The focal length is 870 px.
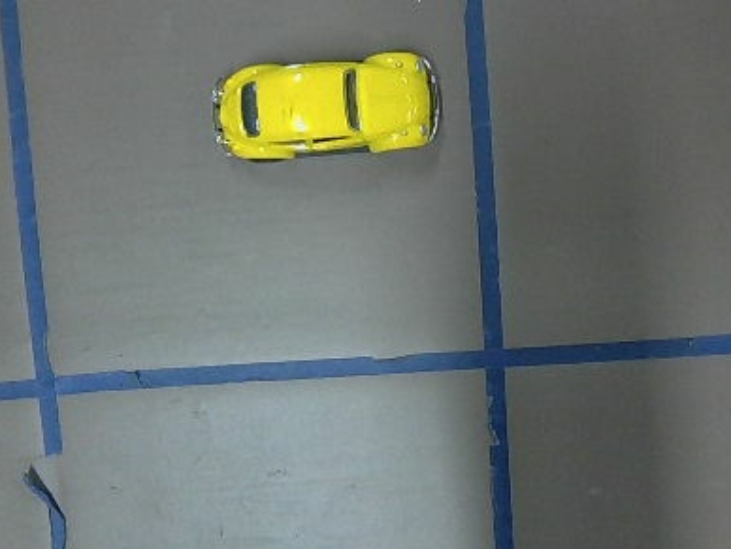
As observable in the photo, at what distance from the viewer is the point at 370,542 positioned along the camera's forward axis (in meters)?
0.472

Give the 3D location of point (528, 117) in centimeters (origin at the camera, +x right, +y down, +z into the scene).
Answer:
(8.4, -8.0, 44.6)

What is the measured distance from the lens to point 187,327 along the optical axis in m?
0.468

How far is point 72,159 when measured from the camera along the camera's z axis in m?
0.464

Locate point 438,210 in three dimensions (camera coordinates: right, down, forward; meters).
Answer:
(0.038, -0.033, 0.454)

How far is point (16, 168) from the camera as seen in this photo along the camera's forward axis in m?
0.467

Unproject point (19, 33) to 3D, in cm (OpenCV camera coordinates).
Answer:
(-18.1, -12.6, 46.0)

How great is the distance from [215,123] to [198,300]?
9.4 cm

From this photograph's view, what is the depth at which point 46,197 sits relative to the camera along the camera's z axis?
46.7 cm

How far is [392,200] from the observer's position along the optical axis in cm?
45.5

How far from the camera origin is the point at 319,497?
47.2 cm

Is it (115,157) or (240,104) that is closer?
(240,104)

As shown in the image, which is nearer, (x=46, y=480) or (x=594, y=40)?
(x=594, y=40)

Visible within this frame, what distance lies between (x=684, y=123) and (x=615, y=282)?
3.46 inches

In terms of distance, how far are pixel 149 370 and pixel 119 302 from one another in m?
0.040

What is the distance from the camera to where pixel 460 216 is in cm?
45.3

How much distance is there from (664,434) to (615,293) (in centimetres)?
7.9

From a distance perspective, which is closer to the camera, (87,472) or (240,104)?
(240,104)

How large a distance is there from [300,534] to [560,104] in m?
0.267

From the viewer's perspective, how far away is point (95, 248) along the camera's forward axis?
1.535ft

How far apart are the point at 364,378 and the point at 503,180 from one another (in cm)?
12.7
